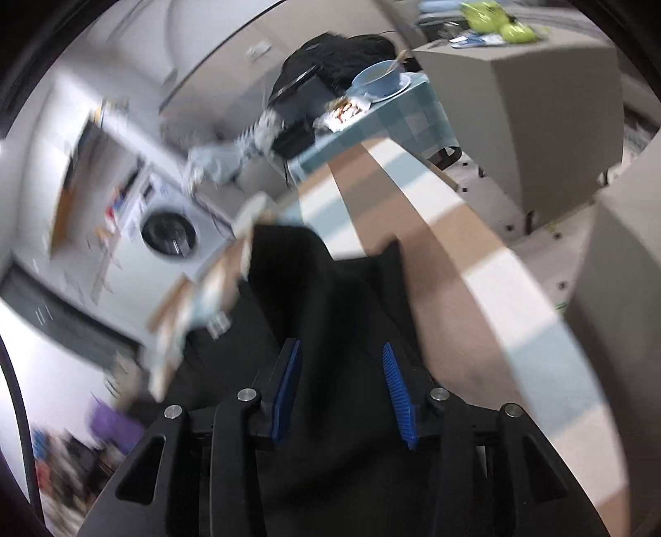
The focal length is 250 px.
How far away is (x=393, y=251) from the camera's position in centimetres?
23.2

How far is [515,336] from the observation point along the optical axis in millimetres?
141

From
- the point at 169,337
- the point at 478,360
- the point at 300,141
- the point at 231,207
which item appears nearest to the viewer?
the point at 478,360

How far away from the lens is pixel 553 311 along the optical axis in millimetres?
129

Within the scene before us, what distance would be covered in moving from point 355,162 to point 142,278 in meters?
2.770

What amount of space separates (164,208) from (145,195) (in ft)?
0.812

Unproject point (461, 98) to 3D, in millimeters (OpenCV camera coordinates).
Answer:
(293, -460, 444)

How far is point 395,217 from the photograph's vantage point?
0.262 metres

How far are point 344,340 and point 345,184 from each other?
25.7 centimetres

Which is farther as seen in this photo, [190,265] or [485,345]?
[190,265]

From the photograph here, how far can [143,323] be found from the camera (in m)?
2.534

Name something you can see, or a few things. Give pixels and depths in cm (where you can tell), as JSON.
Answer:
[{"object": "checked cloth", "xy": [454, 264], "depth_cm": 19.5}, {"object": "blue bowl", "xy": [378, 78], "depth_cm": 64.4}, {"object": "black bag", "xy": [330, 54]}]

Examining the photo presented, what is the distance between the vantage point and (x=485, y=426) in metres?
0.063

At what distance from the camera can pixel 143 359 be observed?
2388 millimetres

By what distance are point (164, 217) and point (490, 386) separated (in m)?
2.266

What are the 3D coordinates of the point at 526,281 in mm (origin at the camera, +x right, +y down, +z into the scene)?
(136, -2, 150)

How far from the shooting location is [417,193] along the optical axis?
258 mm
